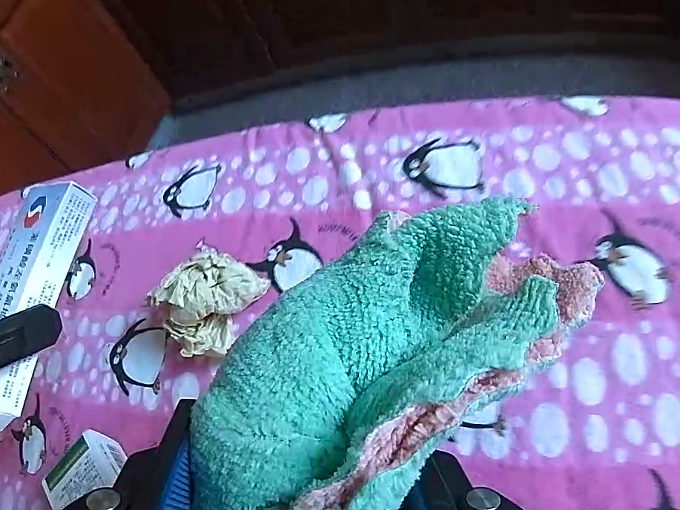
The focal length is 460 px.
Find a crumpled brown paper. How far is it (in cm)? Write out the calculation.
Pixel: (205, 298)
Endpoints: (176, 340), (231, 257)
Size in pixels = sqrt((231 - 176)^2 + (340 - 257)^2) = 100 px
Physical size: about 5.6 cm
Distance from the camera = focal length * physical size / size in pixels = 460 * 5.6 / 100 = 25.8 cm
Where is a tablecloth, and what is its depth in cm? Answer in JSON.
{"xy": [650, 365], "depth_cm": 15.8}
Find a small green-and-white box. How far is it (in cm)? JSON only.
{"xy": [83, 472], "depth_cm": 22.2}
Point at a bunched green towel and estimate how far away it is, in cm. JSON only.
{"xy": [339, 365], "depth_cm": 10.0}
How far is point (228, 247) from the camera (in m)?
0.299
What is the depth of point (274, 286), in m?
0.268
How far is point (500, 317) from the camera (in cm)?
9.1
